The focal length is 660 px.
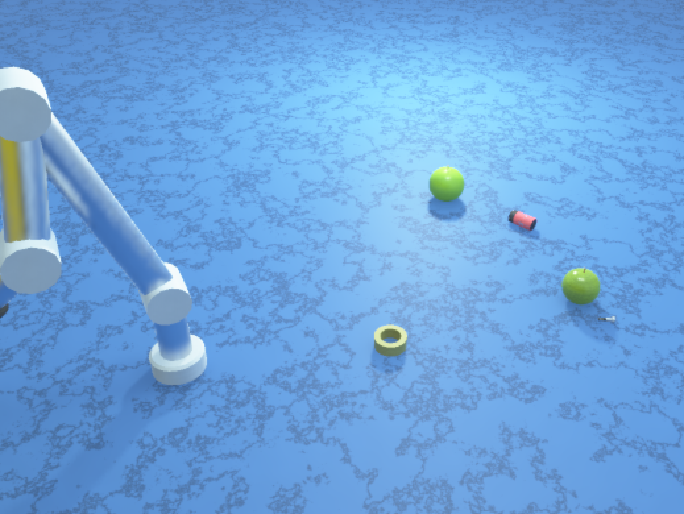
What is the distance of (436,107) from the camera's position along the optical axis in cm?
175.9

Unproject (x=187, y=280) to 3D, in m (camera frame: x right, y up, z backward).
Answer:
(-0.262, -0.039, -1.161)

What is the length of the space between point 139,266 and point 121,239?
4.6 centimetres

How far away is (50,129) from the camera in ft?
2.359

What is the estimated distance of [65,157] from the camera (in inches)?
29.03

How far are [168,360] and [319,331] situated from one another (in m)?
0.229

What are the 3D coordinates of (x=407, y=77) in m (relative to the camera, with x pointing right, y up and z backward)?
(0.197, 0.535, -1.946)

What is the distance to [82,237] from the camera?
4.181 ft

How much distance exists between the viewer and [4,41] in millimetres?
2235

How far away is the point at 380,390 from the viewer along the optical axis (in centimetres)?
94.0

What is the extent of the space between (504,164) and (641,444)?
78.8cm

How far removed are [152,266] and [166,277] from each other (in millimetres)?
29

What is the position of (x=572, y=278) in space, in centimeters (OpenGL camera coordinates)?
(37.5, -3.6, -105.5)

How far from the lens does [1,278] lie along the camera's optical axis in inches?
28.43

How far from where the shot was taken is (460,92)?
72.49 inches

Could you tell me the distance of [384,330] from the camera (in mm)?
1014

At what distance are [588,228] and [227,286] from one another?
27.31 inches

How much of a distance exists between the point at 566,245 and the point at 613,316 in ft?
0.716
